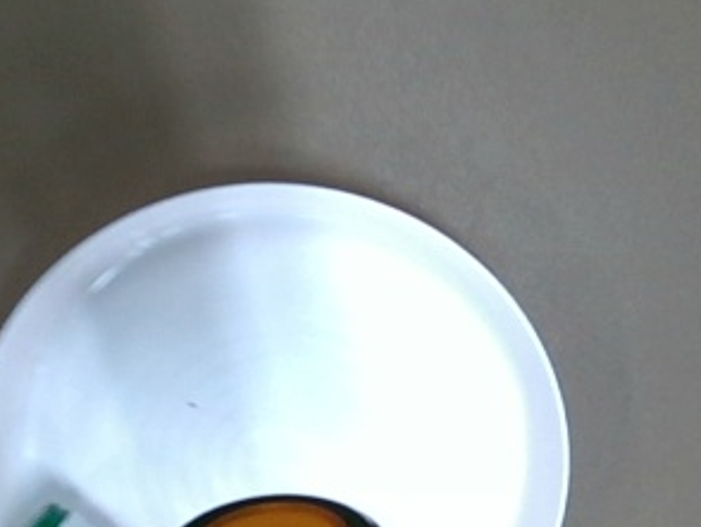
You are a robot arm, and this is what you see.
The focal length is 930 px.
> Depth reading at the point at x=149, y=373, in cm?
28.5cm.
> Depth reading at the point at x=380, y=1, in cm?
27.7cm.
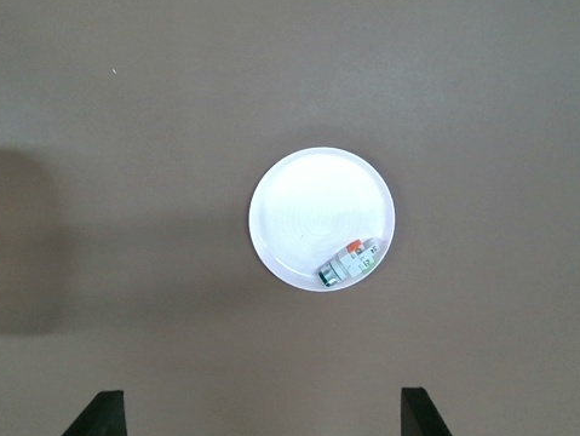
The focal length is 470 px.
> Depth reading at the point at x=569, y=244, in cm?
60.6cm.
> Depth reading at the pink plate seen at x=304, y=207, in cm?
60.7cm.
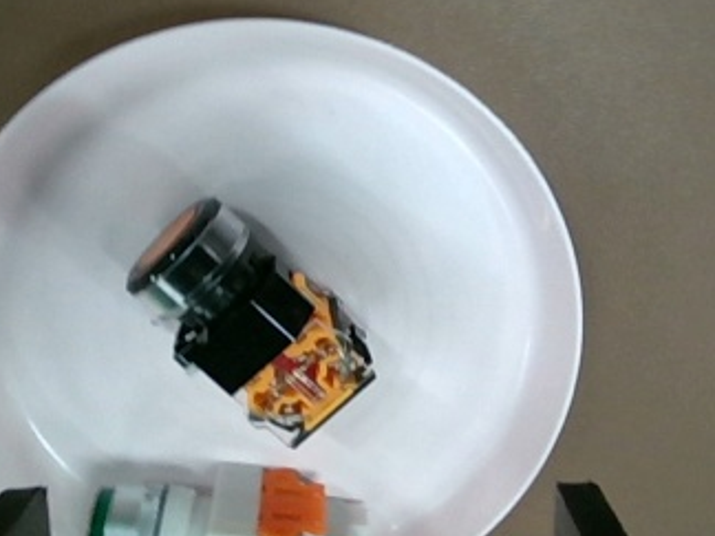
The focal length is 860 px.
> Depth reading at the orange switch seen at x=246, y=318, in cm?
23.0cm.
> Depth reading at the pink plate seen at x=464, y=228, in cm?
25.3cm.
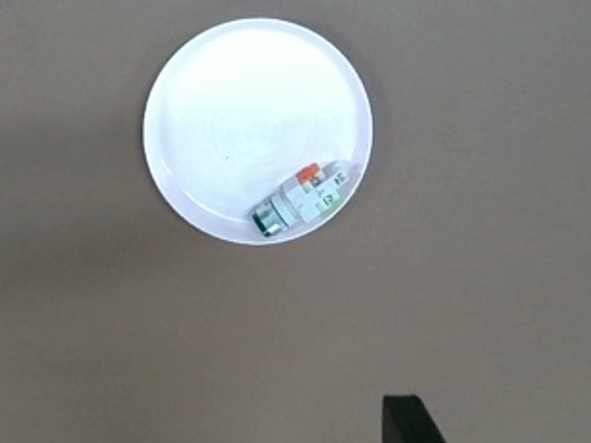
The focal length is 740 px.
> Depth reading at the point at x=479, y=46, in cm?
60.4cm.
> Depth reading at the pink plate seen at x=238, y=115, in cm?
59.8cm.
